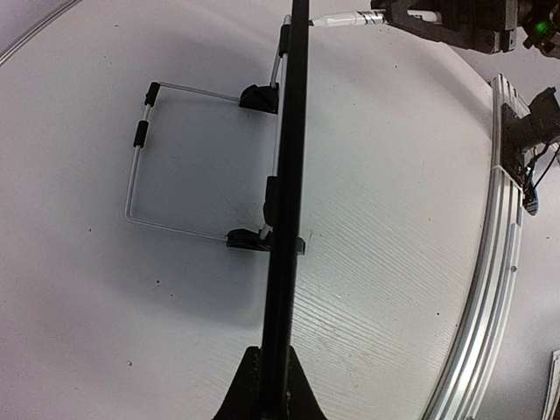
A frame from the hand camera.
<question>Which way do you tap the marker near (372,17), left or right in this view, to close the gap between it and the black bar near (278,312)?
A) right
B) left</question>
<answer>B)</answer>
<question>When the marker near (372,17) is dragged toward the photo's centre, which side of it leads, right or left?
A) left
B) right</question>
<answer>A)</answer>
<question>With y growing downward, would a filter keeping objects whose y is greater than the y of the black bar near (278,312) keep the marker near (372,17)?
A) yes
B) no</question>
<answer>B)</answer>
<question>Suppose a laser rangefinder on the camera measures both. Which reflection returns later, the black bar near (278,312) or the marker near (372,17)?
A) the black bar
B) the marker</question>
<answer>B)</answer>
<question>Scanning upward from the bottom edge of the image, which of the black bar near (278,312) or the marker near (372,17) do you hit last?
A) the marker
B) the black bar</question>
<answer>A)</answer>
